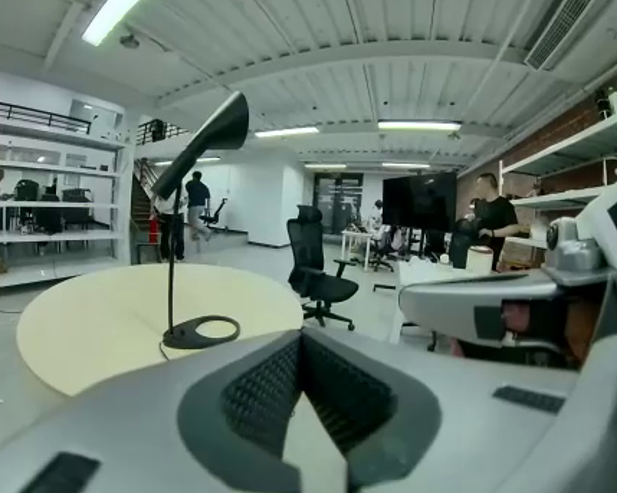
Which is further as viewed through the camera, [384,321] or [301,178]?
[301,178]

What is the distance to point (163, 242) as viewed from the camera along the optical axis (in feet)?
11.943

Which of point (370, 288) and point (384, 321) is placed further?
point (370, 288)

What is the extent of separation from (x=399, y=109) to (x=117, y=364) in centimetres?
430.6

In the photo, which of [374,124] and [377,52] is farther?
[374,124]

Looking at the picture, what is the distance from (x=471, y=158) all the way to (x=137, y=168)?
10.121 meters

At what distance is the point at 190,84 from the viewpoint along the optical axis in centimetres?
256.7

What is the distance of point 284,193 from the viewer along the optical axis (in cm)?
543.6

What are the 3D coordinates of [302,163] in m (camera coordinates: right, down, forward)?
(-0.142, -2.162, 5.372)

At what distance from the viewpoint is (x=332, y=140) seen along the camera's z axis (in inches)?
186.22

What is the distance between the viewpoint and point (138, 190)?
5812 millimetres

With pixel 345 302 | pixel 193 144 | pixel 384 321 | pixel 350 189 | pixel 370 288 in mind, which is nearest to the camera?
pixel 193 144

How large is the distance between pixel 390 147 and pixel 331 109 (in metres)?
1.826

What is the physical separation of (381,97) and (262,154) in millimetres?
3562

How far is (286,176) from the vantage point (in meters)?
5.388

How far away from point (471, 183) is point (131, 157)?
6970 mm

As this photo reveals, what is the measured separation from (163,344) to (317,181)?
5234 mm

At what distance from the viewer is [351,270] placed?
444.4cm

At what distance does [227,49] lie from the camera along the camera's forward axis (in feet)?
6.178

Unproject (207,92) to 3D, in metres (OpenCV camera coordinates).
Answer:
(-1.504, -2.278, 2.586)

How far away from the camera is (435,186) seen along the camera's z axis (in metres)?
2.485

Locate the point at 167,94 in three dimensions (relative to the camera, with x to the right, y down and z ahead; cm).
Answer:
(-242.1, -257.0, 277.3)

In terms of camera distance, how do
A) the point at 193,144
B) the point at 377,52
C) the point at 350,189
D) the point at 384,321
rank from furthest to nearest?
the point at 350,189
the point at 384,321
the point at 377,52
the point at 193,144
